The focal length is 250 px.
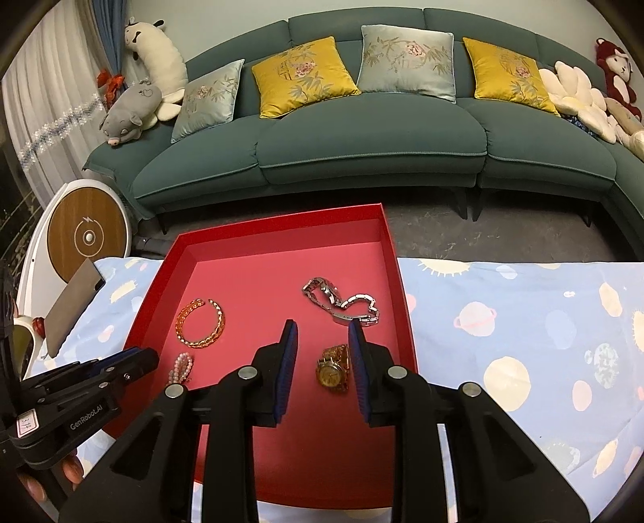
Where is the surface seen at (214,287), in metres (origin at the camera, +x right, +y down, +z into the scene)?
(-0.123, 0.031, 0.262)

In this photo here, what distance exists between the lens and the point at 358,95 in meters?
0.82

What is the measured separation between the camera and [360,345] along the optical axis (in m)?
0.10

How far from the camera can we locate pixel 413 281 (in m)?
0.22

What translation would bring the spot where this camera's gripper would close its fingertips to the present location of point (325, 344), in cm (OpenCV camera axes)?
(0.2, 3.2, 6.7)

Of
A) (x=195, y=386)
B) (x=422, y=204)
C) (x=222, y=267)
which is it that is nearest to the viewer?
(x=195, y=386)

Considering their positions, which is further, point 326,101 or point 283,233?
point 326,101

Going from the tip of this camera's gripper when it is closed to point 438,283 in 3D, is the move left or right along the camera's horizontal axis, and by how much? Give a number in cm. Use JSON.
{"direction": "right", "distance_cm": 10.6}

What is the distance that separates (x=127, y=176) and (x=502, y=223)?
1.65 metres

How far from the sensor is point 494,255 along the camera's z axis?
0.68 meters

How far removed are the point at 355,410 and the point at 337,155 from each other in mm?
640

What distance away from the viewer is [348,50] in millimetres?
839

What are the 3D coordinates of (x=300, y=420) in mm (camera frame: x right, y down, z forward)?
(-16, 117, 154)

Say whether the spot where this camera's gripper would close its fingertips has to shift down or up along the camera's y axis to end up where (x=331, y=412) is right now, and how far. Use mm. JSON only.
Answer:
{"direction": "down", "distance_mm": 73}

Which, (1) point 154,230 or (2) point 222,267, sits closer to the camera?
(2) point 222,267

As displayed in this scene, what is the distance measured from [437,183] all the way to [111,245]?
53.38 inches

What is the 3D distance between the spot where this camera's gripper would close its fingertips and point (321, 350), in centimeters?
7.3

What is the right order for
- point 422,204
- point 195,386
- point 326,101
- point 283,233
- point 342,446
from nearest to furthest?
point 342,446, point 195,386, point 283,233, point 326,101, point 422,204

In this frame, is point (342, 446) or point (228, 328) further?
point (228, 328)

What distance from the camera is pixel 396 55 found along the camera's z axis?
71.0 centimetres

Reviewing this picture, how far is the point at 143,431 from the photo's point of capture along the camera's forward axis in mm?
43

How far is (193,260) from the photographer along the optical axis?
0.954 ft

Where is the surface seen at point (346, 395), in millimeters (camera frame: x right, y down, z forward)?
(18, 99, 163)

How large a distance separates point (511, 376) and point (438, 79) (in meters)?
1.03

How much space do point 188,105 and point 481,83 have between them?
1371 mm

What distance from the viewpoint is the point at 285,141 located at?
681 millimetres

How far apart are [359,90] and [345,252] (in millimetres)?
915
